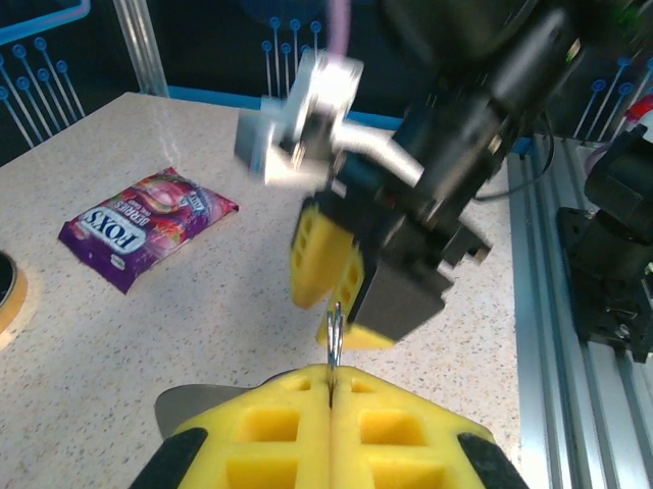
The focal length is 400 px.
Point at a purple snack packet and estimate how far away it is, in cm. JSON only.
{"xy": [139, 226], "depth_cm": 43.4}
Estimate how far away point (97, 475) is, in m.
0.279
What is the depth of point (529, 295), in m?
0.407
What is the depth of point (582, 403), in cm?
31.9
